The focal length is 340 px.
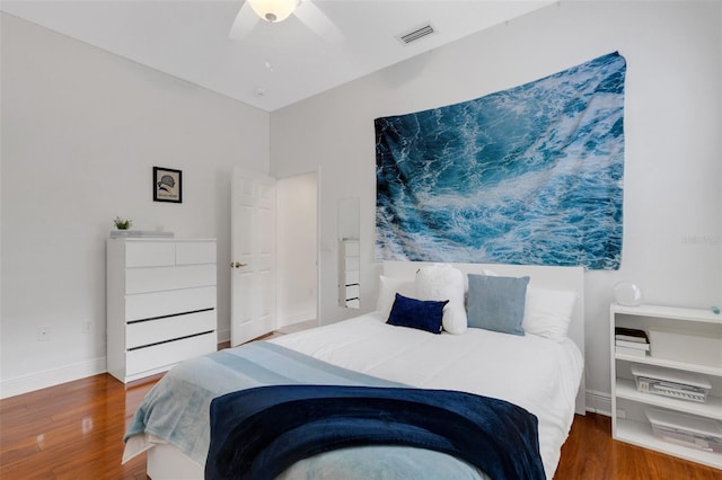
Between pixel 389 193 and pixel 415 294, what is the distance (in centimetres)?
114

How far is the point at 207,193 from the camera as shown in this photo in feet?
12.9

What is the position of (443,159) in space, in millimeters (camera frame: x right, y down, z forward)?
(743, -723, 3008)

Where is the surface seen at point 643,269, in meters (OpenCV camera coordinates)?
(1.84, 0.19, 2.18)

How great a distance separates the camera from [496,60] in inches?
109

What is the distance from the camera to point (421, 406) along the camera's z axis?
1114 millimetres

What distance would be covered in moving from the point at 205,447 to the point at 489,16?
331cm

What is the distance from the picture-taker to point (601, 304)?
2.31 m

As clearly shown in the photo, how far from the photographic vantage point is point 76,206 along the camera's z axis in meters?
2.96

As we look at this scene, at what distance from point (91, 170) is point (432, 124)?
3136 millimetres

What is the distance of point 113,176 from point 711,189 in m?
4.60

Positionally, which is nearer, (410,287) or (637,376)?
(637,376)

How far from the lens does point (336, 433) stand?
0.99m

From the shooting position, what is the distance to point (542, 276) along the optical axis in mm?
2439

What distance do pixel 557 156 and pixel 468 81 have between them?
102 cm

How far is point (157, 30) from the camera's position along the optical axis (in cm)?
280

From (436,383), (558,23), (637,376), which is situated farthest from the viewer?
(558,23)

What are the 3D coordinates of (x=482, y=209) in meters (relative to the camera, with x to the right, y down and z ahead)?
(1.01, -0.26, 2.79)

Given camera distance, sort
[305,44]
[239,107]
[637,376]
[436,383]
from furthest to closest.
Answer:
[239,107]
[305,44]
[637,376]
[436,383]

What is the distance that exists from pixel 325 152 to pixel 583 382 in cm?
323

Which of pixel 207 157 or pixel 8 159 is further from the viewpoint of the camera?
pixel 207 157

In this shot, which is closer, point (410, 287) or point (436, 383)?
point (436, 383)

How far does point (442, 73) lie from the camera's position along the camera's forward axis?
10.0 feet
